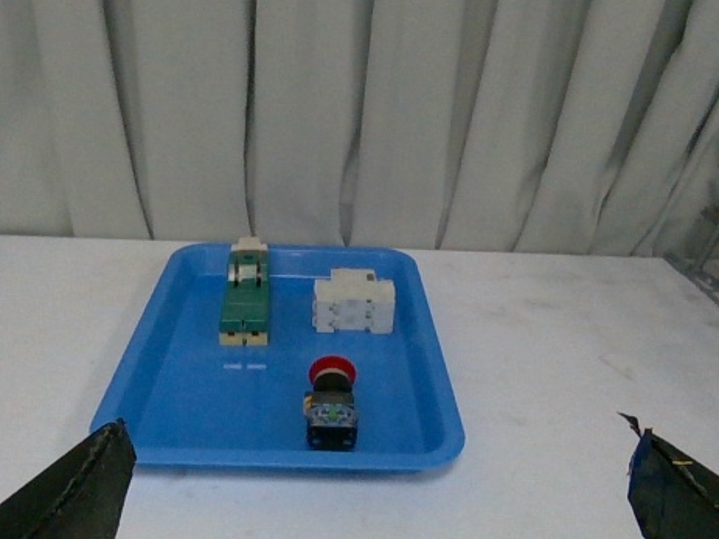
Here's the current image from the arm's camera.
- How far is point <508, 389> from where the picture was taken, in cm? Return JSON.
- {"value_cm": 53.5}
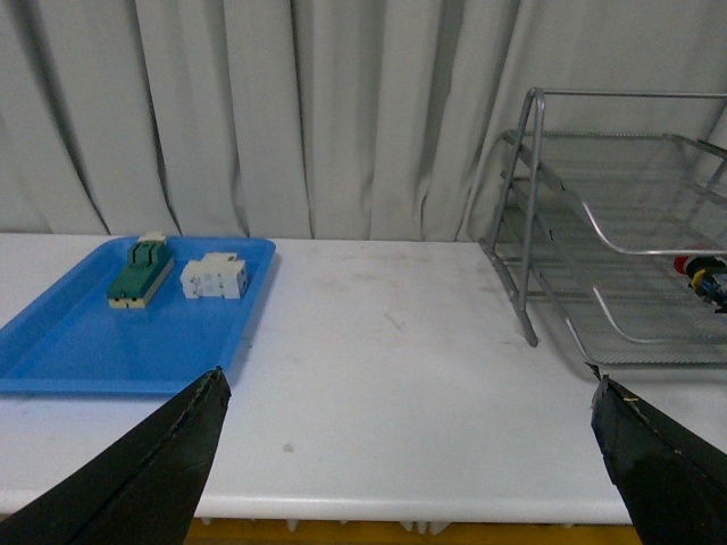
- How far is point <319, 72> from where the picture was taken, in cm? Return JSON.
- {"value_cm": 59.4}
